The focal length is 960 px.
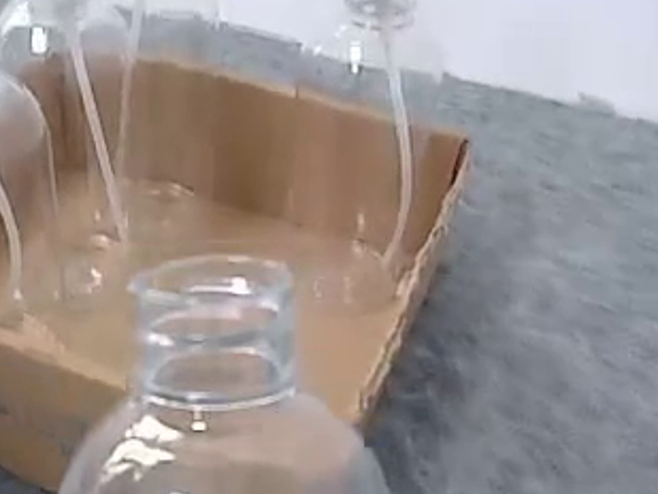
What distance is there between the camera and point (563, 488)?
276 mm

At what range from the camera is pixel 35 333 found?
29.9 cm

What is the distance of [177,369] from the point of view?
0.400 ft

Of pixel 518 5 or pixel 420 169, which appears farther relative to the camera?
pixel 518 5

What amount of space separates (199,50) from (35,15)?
75mm

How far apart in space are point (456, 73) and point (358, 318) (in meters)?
0.18

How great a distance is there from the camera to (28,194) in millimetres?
267

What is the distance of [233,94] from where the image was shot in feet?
1.11

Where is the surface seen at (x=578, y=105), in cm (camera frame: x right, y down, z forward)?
(11.3, -6.3, 45.8)

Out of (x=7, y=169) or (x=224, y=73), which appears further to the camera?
(x=224, y=73)

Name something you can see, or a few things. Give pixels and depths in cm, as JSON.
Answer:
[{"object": "bottle", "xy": [218, 471], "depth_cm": 11.9}]

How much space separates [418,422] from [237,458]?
175mm

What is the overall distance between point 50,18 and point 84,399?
10.7 centimetres

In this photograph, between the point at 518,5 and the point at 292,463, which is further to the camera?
the point at 518,5

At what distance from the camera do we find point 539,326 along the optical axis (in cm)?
33.0

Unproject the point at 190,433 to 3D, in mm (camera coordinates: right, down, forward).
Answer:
(-18, 24, 121)

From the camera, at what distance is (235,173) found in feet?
1.17

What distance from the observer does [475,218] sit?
1.240 feet
